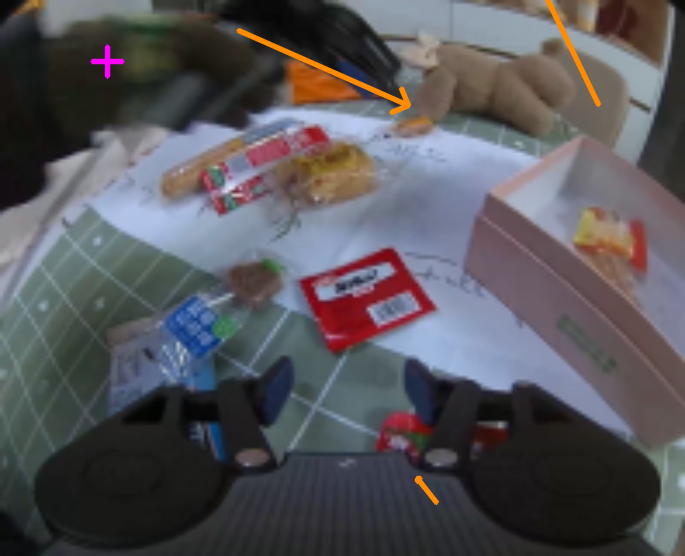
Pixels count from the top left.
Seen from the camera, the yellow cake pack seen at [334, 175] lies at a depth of 24.6 centimeters.
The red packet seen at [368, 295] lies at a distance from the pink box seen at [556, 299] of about 11.5 centimeters.
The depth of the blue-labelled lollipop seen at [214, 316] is 18.0 centimeters.
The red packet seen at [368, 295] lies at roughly 19.9 centimeters from the camera.
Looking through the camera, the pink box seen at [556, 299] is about 15.1 centimeters away.
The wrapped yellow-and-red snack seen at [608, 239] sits 20.1 centimeters from the camera.
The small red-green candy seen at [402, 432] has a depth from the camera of 14.6 centimeters.
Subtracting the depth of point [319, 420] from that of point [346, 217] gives 9.4 centimeters.
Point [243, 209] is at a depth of 27.4 centimeters.
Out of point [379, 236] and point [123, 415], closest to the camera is point [123, 415].
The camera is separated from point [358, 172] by 24.5 centimeters.
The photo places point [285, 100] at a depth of 44.1 centimeters.
